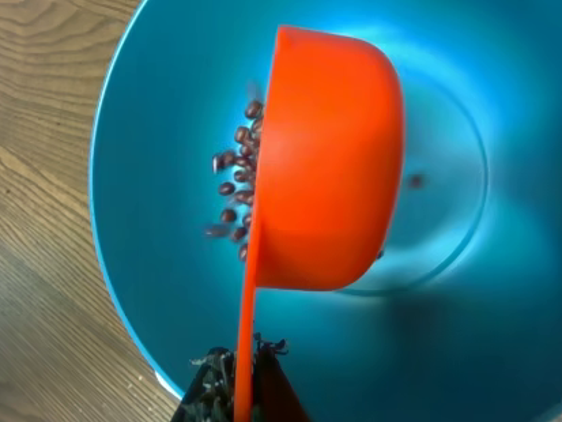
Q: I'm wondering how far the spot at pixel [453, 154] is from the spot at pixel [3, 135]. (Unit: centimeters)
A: Around 33.6cm
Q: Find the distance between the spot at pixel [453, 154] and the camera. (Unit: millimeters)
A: Around 165mm
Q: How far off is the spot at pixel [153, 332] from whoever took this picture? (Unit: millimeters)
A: Around 148mm
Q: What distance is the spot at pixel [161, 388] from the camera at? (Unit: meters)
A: Around 0.265m
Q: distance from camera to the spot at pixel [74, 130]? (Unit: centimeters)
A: Around 30.4cm
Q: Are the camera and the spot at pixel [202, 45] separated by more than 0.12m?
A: Yes
